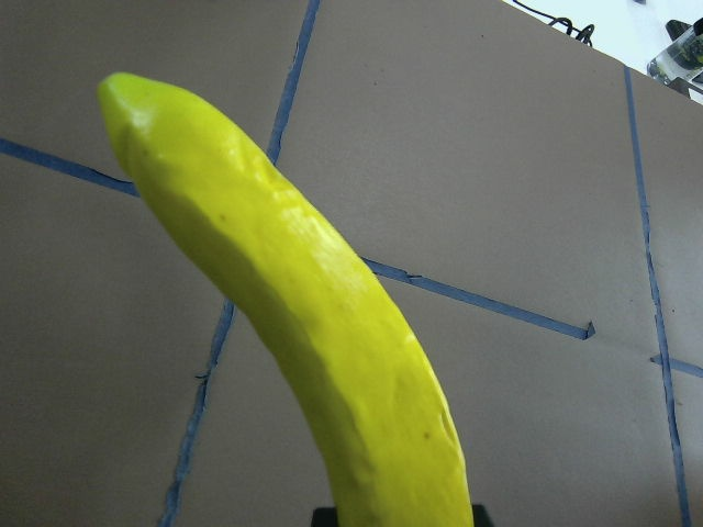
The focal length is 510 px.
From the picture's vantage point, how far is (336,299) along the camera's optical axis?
0.12 m

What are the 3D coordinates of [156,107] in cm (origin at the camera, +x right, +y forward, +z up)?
(-4.8, 12.3, 3.8)

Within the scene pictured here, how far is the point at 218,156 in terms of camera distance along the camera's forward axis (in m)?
0.12

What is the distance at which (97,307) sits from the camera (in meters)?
0.31

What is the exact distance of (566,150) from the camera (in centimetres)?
53.7

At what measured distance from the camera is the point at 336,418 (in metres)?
0.12

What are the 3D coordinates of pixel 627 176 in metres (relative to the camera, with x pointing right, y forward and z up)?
(0.303, 0.560, 0.095)

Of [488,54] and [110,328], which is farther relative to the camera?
[488,54]

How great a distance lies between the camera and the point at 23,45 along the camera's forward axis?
0.36m

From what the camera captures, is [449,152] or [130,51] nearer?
[130,51]

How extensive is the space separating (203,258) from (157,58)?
1.100ft

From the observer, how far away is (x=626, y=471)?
0.41 m

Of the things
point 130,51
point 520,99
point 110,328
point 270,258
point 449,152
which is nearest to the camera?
point 270,258

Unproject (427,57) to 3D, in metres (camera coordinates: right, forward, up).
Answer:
(0.076, 0.513, 0.207)

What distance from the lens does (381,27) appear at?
50.5 cm

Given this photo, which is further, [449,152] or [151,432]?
[449,152]

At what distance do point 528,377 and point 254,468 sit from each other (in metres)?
0.23

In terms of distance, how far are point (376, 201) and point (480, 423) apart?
0.622 ft

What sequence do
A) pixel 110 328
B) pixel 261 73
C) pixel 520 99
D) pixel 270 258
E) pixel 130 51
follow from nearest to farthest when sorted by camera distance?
pixel 270 258
pixel 110 328
pixel 130 51
pixel 261 73
pixel 520 99

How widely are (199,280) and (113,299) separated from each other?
0.05 metres

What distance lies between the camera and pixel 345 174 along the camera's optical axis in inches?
16.43

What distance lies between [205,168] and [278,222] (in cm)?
2.1

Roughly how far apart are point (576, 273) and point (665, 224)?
164 millimetres
